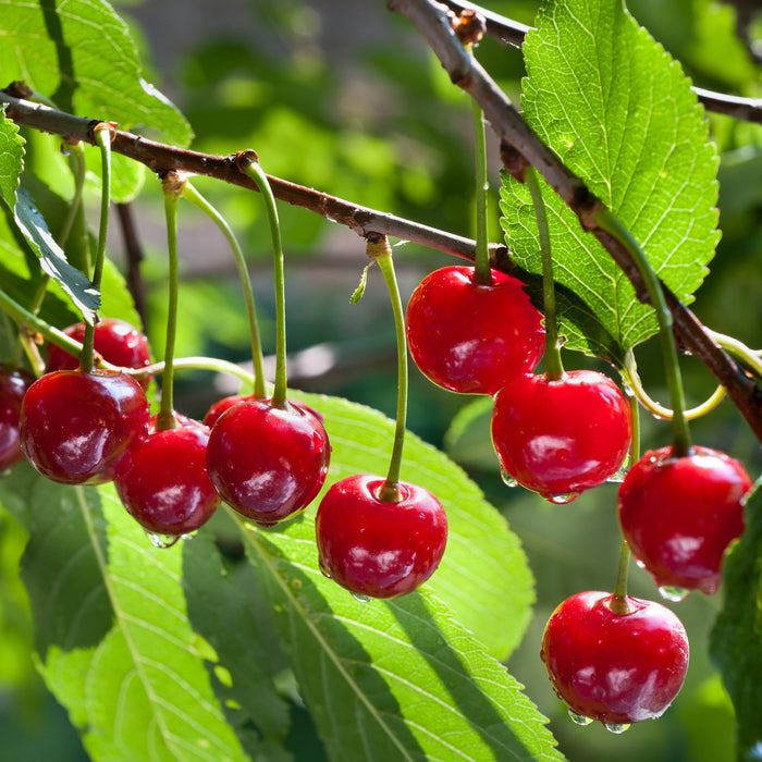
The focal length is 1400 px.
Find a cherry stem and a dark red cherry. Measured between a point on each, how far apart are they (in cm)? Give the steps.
Cherry stem: pixel (395, 298), depth ≈ 20.7 cm
Dark red cherry: pixel (614, 658), depth ≈ 20.3 cm
Offset across the image ≈ 6.1 cm
Depth offset = 20.7 - 20.3 = 0.4 cm
Distance = √(offset across the image² + depth offset²) = √(6.1² + 0.4²) = 6.1 cm
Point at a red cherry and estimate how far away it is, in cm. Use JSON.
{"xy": [683, 515], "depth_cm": 17.4}
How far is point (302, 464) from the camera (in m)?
0.202
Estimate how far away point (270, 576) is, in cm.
25.0
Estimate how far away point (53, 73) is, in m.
0.248
